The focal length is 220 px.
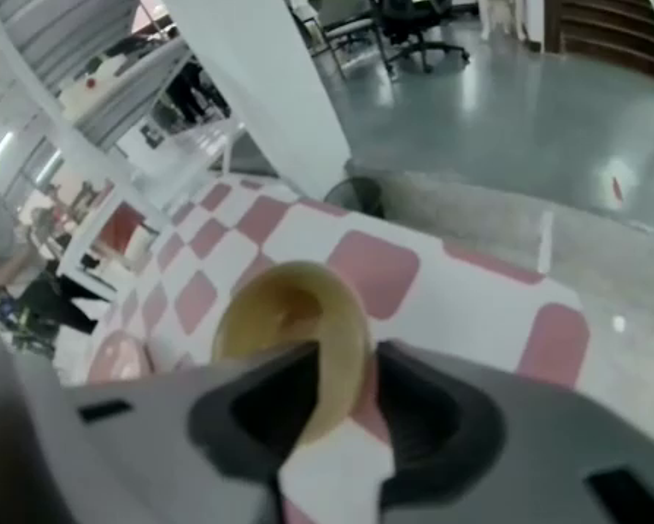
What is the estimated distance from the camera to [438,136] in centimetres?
84.2

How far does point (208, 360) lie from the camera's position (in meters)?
0.21

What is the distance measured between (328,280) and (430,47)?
2.06 m

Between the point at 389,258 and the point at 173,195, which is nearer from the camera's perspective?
the point at 389,258

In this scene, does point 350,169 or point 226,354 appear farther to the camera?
point 350,169

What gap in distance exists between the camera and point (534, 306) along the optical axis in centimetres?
10.9

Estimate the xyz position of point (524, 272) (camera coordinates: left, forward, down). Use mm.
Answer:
(-139, 121, 11)

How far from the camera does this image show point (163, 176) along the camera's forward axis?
956mm

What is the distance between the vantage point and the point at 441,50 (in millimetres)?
1263

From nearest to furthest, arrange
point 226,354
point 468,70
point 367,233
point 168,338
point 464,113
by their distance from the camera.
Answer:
1. point 226,354
2. point 367,233
3. point 168,338
4. point 464,113
5. point 468,70

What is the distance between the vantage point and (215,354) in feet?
0.51

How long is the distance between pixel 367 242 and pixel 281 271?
0.267 ft

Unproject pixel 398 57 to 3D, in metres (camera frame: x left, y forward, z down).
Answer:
(-0.539, 1.238, -1.600)

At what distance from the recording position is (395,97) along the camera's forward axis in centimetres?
113.5

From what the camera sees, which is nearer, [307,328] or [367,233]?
[307,328]

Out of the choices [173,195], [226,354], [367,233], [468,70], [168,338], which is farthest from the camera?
[468,70]

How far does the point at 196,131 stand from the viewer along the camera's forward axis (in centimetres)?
120.6

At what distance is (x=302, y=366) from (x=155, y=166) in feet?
5.82

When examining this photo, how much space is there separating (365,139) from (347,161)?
27.8 centimetres

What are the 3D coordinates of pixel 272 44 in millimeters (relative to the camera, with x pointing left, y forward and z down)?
(176, 459, -628)

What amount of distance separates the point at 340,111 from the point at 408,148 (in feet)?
2.37

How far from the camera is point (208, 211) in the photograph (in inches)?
14.70

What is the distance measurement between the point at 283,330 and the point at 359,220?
122 mm
